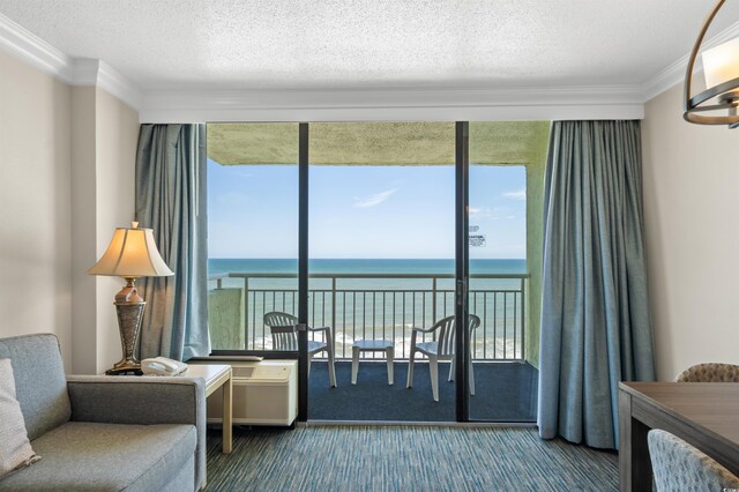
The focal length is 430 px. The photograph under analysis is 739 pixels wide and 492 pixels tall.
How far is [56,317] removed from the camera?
260 cm

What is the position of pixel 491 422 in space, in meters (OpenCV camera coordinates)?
(0.93, 1.35, 3.28)

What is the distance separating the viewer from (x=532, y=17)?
217cm

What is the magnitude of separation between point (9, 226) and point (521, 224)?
3244 millimetres

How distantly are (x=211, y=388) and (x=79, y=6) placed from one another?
2.13 metres

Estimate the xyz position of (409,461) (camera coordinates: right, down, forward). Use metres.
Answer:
(0.25, 1.37, 2.73)

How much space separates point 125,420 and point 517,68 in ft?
9.96

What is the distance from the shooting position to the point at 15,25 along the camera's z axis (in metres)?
2.24

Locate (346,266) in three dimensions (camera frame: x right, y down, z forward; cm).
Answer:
(-27, 24, 512)

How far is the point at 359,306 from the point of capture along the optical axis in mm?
5207

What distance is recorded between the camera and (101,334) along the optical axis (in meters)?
2.78

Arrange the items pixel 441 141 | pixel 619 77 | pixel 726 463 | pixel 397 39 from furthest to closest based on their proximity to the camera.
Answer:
pixel 441 141
pixel 619 77
pixel 397 39
pixel 726 463

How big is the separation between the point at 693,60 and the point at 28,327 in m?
3.28

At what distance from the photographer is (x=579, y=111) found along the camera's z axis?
122 inches

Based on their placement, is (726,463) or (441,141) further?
(441,141)

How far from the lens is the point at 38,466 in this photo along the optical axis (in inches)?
65.4

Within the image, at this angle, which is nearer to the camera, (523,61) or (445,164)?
(523,61)

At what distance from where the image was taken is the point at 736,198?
231 centimetres

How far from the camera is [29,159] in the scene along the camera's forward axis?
242 cm

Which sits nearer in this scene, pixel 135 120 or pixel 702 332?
pixel 702 332

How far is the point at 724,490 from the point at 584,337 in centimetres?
208

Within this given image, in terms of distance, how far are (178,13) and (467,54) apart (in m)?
1.60

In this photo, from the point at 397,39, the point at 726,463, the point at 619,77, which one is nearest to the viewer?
the point at 726,463
